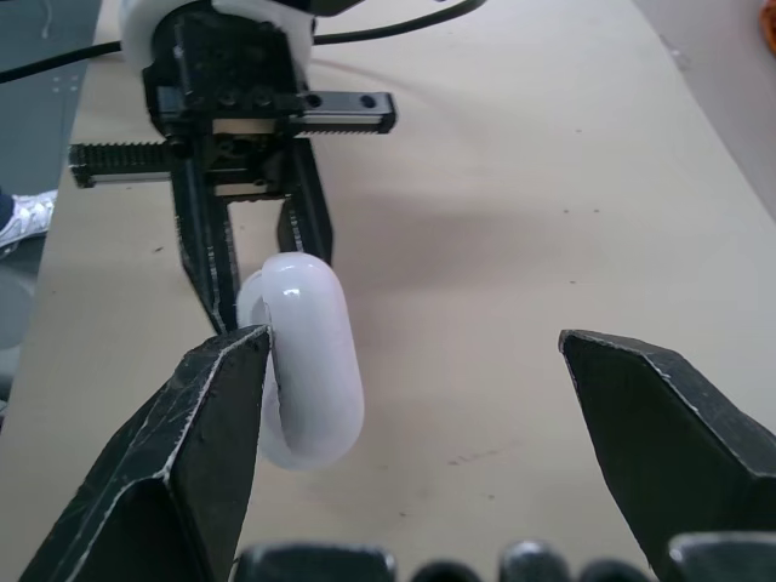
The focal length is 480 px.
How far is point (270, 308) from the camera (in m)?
0.106
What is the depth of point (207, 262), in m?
0.131
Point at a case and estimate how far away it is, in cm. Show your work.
Location: (313, 360)
Endpoints: (283, 254), (319, 467)
Size in the image = sqrt((319 - 283)**2 + (467 - 254)**2) = 216 px
Actual size ~ 5.1 cm
Distance from the camera = focal length * actual size / size in the image = 480 * 5.1 / 216 = 11.3 cm
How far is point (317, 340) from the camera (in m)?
0.105
